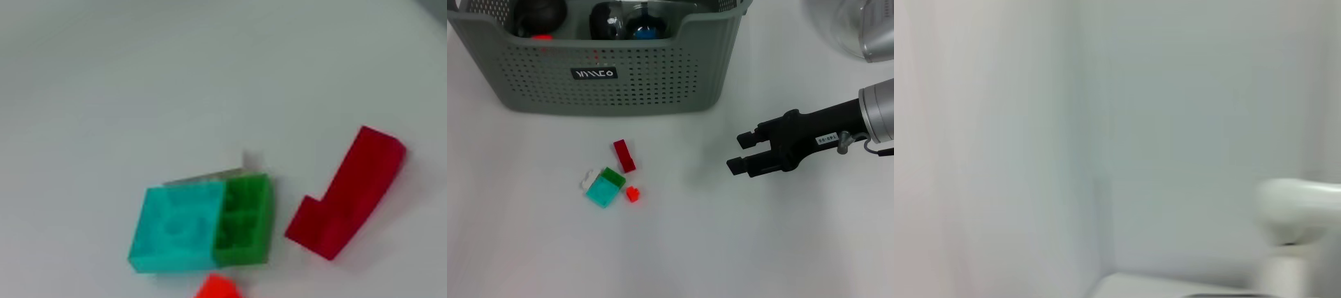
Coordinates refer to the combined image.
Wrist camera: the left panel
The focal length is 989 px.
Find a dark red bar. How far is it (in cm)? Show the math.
Pixel: (349, 192)
Endpoints: (305, 248), (392, 138)
Apparent span = sqrt((392 - 305)^2 + (248 - 138)^2) = 140 px
Physical span: about 4.8 cm
Distance = focal length * physical span / apparent span = 989 * 4.8 / 140 = 33.9 cm
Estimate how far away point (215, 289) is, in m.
0.318
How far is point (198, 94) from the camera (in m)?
0.407
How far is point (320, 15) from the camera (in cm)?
41.2
